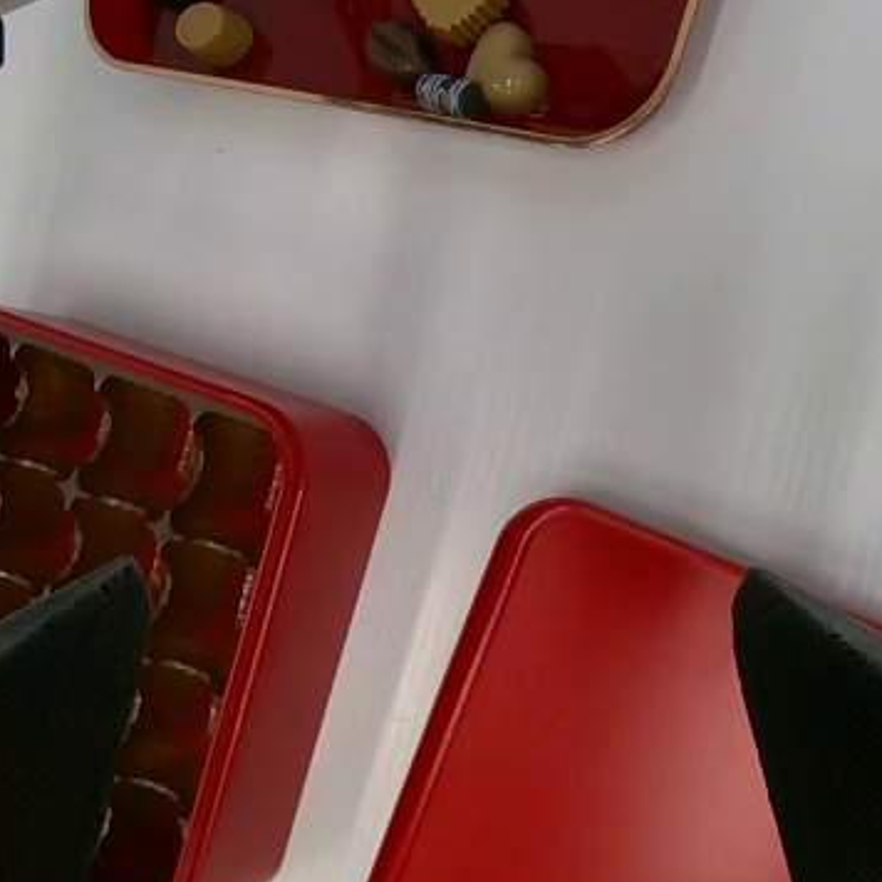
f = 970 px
- For someone behind the camera facing the same way, is the shallow red gold-rimmed tray seen at [608, 18] on their left-hand side?
- no
- Was the camera aimed too far right to have the shallow red gold-rimmed tray seen at [608, 18] centred?
- no
